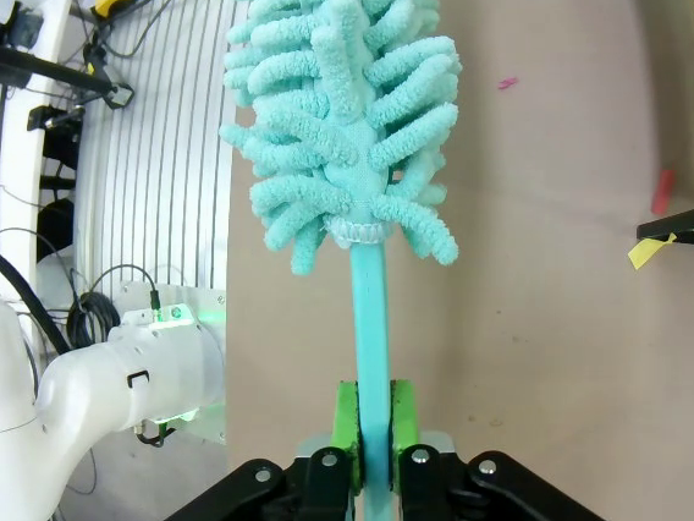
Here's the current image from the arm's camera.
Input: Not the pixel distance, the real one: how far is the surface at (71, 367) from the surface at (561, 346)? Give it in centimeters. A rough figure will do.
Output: 50
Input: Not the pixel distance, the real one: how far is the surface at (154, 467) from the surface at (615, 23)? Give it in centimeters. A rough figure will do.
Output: 218
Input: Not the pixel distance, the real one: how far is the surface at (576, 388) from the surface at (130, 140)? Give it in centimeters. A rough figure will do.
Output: 76
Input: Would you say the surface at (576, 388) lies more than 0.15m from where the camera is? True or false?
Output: true
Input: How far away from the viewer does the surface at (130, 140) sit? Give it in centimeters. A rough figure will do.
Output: 70
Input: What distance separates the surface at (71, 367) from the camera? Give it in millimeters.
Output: 422
